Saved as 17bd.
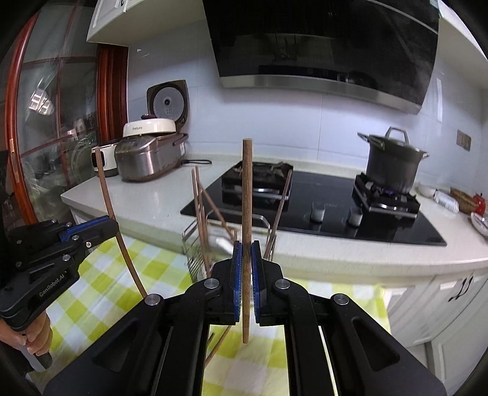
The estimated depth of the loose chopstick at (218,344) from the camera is ten inches.
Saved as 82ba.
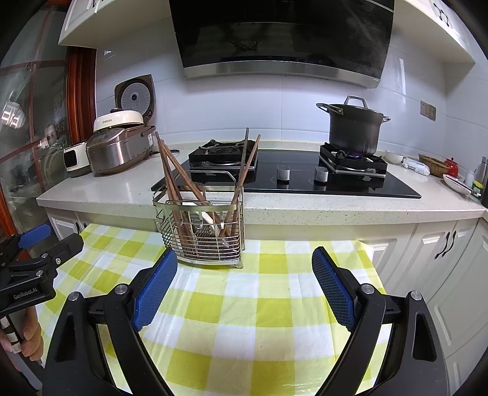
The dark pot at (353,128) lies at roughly nineteen inches from the camera.
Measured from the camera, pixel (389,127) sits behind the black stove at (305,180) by eleven inches.
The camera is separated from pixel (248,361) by seven inches.
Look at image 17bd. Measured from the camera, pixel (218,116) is thirty-four inches away.
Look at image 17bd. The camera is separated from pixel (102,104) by thirty-three inches.
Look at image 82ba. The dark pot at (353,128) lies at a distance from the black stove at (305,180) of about ten inches.
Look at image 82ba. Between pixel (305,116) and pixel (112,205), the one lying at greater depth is pixel (305,116).
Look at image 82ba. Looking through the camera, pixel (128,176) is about twenty-four inches away.
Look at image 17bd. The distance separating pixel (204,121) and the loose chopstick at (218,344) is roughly thirty-seven inches.
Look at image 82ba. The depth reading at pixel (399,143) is thirty-one inches.
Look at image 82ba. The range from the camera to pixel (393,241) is sixteen inches.
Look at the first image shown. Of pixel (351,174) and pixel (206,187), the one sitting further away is pixel (351,174).
